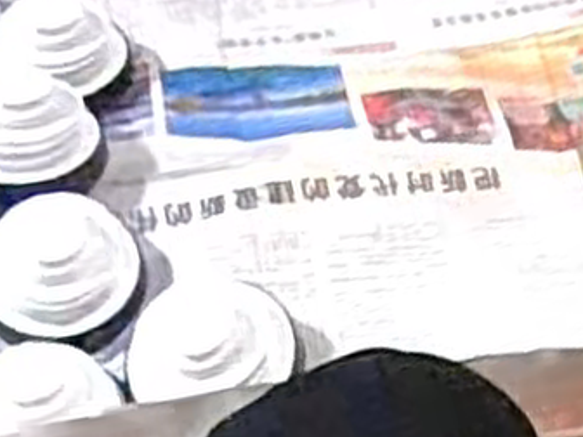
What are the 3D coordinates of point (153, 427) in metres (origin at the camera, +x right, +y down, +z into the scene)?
(-0.061, 0.093, 0.593)

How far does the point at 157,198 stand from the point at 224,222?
40 millimetres

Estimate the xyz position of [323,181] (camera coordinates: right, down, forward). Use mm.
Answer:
(18, -21, 747)

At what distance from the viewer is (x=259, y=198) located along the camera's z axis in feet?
2.444

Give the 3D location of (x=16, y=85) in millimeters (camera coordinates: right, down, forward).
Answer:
(-153, -74, 752)

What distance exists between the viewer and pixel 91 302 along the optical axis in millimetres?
689

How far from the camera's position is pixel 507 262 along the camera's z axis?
2.412ft

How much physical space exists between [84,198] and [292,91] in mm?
162

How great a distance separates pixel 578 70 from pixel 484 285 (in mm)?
169

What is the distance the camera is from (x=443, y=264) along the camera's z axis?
735mm

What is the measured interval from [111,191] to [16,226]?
0.068 meters

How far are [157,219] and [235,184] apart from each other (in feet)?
0.157

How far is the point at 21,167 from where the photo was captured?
723 millimetres

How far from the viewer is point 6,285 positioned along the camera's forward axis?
0.682 metres

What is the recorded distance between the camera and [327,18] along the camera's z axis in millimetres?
850

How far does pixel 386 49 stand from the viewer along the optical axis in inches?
32.94

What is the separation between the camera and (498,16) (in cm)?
85.3
